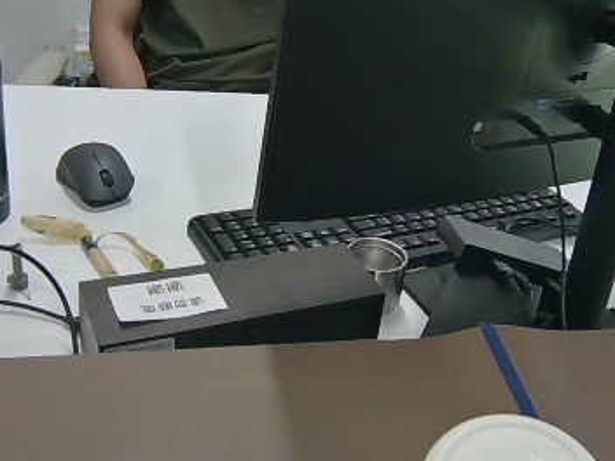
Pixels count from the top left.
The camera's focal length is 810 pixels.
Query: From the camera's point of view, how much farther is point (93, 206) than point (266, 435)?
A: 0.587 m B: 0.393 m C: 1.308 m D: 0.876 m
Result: B
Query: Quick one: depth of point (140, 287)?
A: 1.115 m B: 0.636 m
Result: B
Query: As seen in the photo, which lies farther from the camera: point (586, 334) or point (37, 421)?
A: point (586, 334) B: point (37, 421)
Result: A
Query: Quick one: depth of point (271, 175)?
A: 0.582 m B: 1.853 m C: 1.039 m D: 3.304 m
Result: A
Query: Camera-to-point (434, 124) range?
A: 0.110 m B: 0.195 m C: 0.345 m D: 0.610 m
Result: D
